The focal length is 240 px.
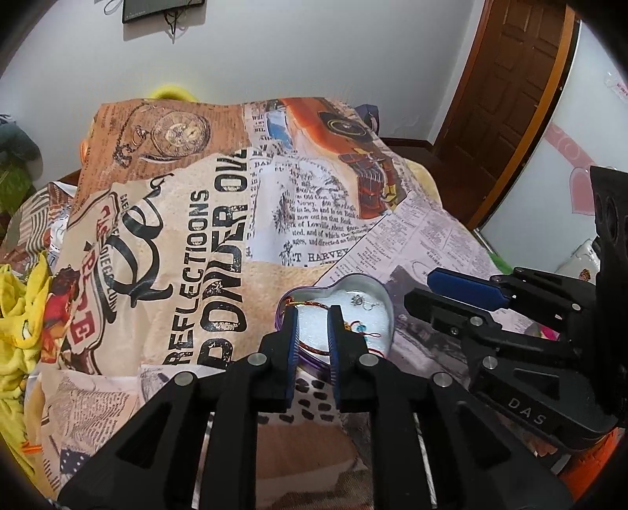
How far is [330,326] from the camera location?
106 mm

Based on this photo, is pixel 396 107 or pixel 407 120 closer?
pixel 396 107

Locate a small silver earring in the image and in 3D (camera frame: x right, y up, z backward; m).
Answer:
[358, 301], at (0.040, -0.043, -0.211)

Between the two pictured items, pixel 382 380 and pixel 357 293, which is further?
pixel 357 293

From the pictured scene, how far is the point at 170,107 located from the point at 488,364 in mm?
634

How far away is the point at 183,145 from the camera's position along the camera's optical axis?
0.385m

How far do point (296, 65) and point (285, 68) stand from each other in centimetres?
6.3

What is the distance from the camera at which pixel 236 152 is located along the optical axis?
11.89 inches

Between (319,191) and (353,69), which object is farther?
(353,69)

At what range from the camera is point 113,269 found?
0.186 metres

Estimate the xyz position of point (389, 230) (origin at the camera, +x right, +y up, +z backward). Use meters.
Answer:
(0.096, 0.029, -0.300)

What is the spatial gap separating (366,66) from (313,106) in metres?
0.985

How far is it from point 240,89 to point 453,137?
1665 millimetres

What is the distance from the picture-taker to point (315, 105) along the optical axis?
601 mm

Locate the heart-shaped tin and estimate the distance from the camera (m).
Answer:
[387,300], 0.203 m

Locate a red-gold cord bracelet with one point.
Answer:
(309, 304)

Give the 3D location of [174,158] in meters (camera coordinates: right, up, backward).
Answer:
(-0.258, 0.175, -0.366)

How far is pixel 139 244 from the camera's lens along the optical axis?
0.684ft

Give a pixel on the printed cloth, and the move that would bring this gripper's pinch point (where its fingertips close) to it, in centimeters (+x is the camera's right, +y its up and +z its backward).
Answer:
(188, 243), offset (-13.3, 4.5, -10.1)

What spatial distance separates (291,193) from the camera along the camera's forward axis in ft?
0.944

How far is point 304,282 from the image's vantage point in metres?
0.245
